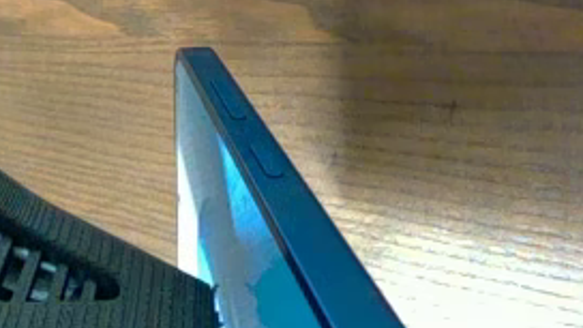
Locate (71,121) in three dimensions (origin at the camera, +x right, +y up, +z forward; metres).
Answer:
(-0.092, 0.018, 0.281)

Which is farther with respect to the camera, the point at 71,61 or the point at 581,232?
the point at 71,61

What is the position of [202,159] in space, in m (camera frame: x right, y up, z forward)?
(-0.017, 0.001, 0.127)

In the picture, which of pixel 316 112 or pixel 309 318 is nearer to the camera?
pixel 309 318

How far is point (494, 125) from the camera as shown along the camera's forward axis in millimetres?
206

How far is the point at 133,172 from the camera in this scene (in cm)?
26.6

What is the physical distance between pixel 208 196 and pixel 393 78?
10.8cm

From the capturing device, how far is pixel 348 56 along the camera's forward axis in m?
0.226

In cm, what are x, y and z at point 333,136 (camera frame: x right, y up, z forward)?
(1.2, 0.9, 22.8)

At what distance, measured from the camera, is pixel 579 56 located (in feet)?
0.646

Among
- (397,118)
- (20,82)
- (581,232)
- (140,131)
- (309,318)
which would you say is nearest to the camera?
(309,318)

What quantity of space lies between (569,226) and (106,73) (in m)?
0.171

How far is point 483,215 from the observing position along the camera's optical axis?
207mm

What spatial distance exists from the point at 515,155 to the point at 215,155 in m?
0.111

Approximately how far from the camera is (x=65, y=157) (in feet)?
0.926

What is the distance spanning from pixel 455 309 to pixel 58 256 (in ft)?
0.462

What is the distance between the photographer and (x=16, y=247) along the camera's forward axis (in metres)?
0.098

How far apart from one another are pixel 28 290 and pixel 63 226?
0.040 ft

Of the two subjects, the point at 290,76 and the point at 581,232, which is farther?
the point at 290,76

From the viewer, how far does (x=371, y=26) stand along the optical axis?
222mm

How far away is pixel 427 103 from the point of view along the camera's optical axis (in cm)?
21.4

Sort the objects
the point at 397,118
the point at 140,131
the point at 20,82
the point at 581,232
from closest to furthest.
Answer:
the point at 581,232
the point at 397,118
the point at 140,131
the point at 20,82

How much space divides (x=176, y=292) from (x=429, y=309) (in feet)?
0.420
